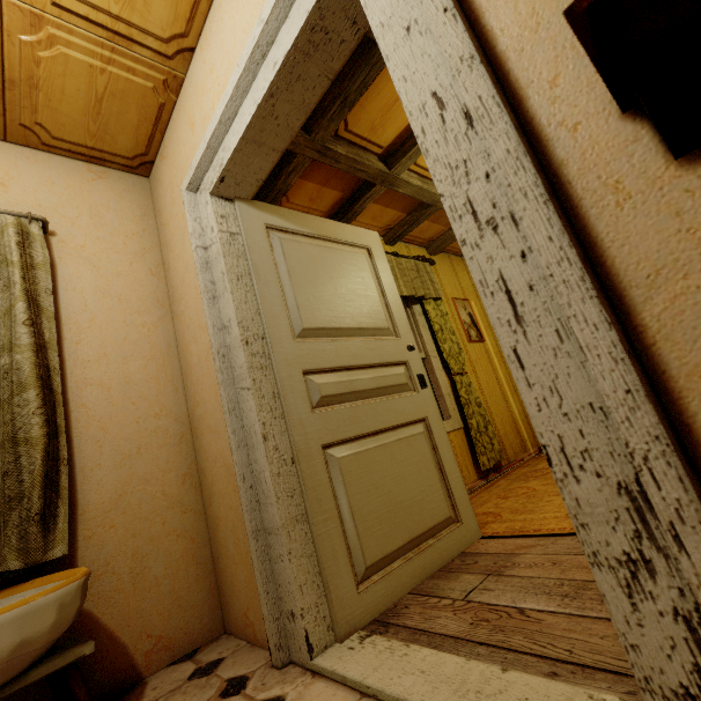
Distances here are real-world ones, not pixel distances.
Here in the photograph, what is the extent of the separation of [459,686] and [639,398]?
974 mm

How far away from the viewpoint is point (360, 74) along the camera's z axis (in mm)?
2241

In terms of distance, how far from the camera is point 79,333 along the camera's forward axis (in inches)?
78.8

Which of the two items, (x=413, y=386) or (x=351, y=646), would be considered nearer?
(x=351, y=646)

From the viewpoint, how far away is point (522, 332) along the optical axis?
0.77m

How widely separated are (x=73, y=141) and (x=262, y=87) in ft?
5.14

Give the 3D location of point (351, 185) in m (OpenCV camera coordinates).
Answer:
(0.00, -1.50, 3.35)

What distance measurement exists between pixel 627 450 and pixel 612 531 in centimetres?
17

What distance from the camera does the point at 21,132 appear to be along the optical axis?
209 centimetres

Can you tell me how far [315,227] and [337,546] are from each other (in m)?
1.74

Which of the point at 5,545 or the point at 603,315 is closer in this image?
the point at 603,315

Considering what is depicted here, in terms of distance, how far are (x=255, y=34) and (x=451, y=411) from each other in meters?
3.46

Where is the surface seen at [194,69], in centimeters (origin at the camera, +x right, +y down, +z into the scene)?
(-84, -151, 197)

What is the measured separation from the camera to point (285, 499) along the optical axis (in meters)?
1.54

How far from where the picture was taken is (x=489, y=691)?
0.99 m

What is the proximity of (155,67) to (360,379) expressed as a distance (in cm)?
203

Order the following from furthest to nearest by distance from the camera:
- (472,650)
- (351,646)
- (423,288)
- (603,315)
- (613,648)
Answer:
(423,288), (351,646), (472,650), (613,648), (603,315)

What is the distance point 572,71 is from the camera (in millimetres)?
695

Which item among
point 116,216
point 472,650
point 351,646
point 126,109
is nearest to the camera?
point 472,650

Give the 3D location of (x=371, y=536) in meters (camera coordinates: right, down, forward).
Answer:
(0.10, 0.85, 1.70)

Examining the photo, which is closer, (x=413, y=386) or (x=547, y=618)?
(x=547, y=618)

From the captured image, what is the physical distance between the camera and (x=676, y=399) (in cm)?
61

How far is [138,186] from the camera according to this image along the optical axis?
8.39ft
